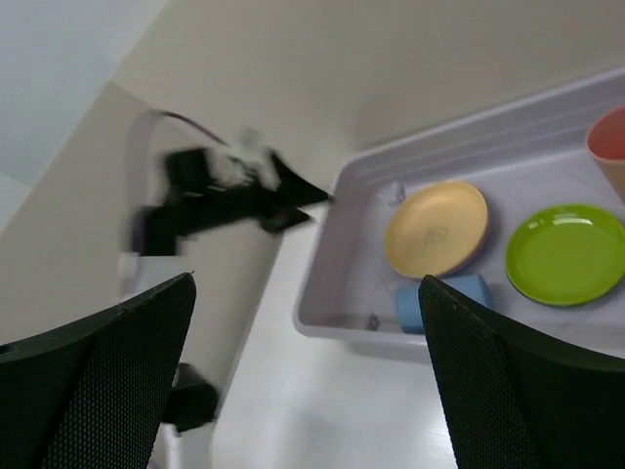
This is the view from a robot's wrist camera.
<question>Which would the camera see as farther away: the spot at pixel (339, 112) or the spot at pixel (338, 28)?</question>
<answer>The spot at pixel (339, 112)</answer>
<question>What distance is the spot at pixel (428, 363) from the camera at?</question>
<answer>59.8 cm</answer>
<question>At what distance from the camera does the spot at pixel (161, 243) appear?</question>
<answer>48.1 cm</answer>
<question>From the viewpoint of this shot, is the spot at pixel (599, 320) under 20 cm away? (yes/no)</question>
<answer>No</answer>
